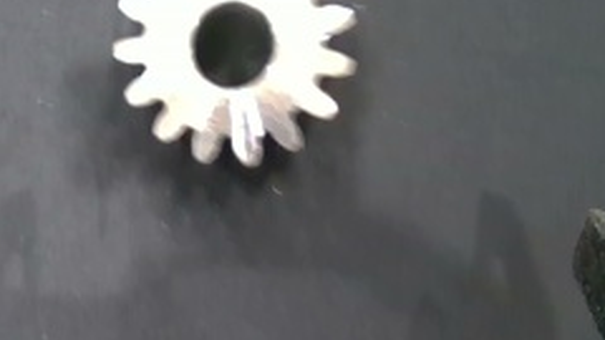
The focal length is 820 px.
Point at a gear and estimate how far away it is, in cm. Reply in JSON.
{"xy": [235, 51], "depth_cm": 16.8}
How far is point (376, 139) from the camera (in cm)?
17.2
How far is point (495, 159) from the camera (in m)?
0.17
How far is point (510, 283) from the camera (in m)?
0.18
